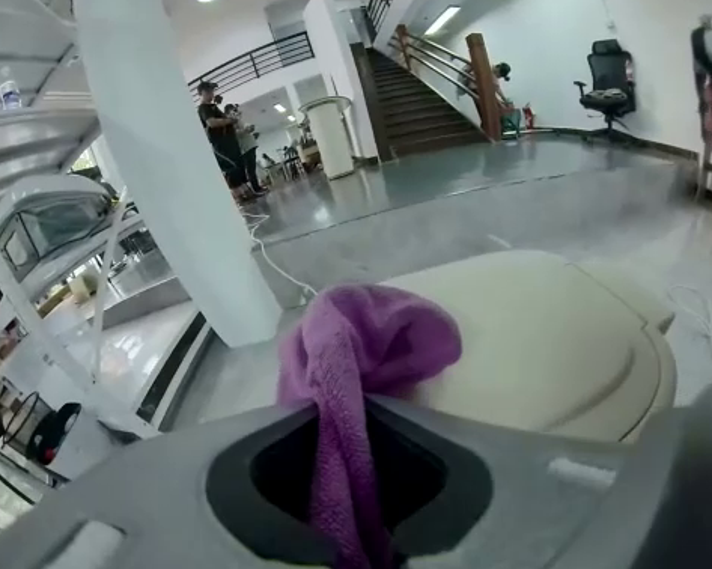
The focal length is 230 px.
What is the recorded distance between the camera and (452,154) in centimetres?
173.8

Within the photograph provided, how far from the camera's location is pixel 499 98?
8.146ft

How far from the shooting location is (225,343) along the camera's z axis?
862 mm

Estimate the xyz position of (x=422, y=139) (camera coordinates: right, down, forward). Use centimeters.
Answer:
(78.7, -171.0, 236.4)

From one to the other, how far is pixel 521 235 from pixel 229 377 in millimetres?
1291

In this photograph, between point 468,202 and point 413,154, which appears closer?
point 468,202

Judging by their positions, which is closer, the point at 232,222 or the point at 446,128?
the point at 232,222

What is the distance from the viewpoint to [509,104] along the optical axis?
2431 mm

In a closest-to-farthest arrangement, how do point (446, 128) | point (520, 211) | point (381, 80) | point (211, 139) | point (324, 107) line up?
point (520, 211) < point (324, 107) < point (211, 139) < point (446, 128) < point (381, 80)

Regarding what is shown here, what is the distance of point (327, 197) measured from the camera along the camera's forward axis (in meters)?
1.32

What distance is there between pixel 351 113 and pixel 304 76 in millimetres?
3946

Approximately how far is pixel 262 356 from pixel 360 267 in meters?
0.50

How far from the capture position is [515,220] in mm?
826

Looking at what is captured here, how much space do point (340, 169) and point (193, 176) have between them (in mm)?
1743

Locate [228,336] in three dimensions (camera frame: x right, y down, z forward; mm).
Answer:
(-497, 204, 803)

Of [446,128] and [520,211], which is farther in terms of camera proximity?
[446,128]

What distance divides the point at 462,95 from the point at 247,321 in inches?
145.41

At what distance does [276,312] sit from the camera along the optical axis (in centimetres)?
91.8

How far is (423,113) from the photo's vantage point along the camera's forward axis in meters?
2.55

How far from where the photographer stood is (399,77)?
3077 millimetres

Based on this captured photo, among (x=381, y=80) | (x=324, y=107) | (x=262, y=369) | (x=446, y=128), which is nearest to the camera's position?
(x=262, y=369)

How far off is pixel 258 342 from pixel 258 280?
0.24 metres

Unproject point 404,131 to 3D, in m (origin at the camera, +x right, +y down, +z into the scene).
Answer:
(0.597, -1.868, 2.450)
